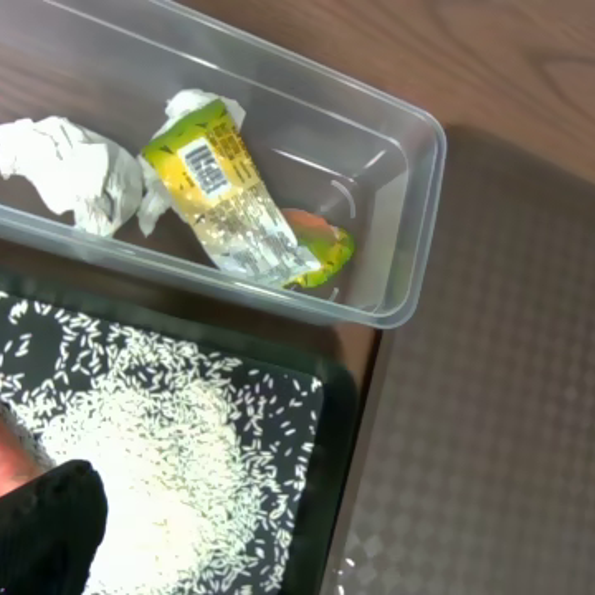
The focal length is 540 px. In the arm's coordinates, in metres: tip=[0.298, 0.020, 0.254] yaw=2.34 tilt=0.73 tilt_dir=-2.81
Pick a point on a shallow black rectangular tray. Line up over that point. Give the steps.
Shallow black rectangular tray: pixel (321, 405)
Going straight down, the gripper lands at: (200, 425)
Gap right in the picture ≈ 0.080 m
Gap up in the picture ≈ 0.013 m
Picture right, in the arm's axes = (cos(yaw), sin(yaw)) = (cos(2.34), sin(2.34)) = (-0.696, 0.718)
Picture up, in the arm's axes = (-sin(yaw), cos(yaw)) = (-0.718, -0.696)
Move = gap right · picture right + gap up · picture up = 0.080 · (-0.696, 0.718) + 0.013 · (-0.718, -0.696) = (-0.065, 0.048) m
New position = tip + move = (0.298, 0.020) + (-0.065, 0.048) = (0.233, 0.068) m
Distance to move = √((-0.065)² + 0.048²) = 0.081 m
Already lined up (within 0.02 m)? 0.081 ≥ 0.02, so no
